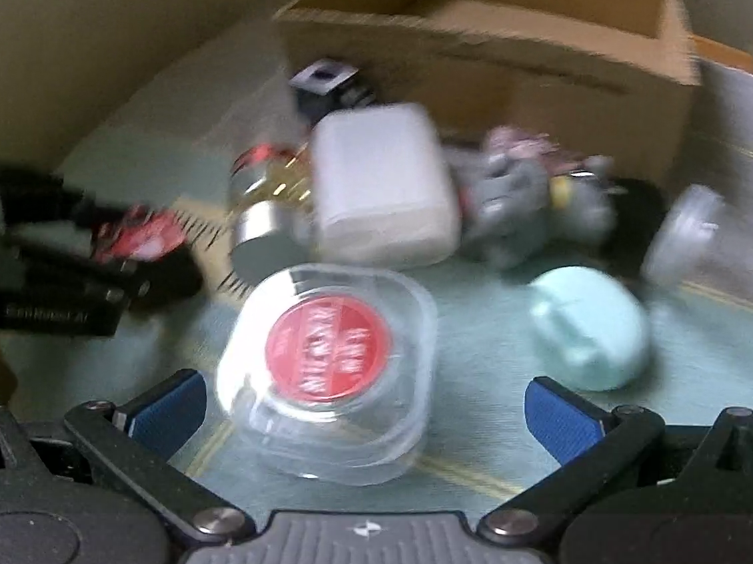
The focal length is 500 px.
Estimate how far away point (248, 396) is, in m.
0.160
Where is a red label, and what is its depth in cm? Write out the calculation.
Pixel: (330, 345)
Edges: (266, 363), (388, 333)
Size in pixels = √((388 - 266)² + (363 - 333)²) = 126 px
Actual size ≈ 4.3 cm
Distance = focal length × actual size / size in pixels = 500 × 4.3 / 126 = 17.1 cm
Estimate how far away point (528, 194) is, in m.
0.210
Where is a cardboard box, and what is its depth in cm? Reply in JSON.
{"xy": [574, 50], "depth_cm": 21.8}
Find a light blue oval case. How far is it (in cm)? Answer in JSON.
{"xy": [589, 327], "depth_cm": 18.2}
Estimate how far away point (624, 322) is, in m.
0.181
